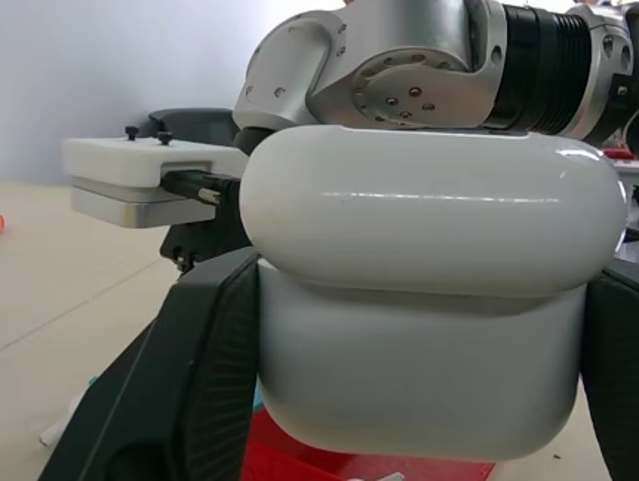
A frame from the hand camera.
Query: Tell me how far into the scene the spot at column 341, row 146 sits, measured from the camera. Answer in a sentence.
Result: The depth is 8 centimeters.
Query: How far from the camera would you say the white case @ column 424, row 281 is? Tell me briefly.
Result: 8 centimeters, roughly.
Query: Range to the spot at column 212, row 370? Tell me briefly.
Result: Estimated at 7 centimeters.
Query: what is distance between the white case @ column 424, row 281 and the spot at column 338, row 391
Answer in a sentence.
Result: I get 2 centimeters.
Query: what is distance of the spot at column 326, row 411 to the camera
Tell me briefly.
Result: Somewhere near 9 centimeters.
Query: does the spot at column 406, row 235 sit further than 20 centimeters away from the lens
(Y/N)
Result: N
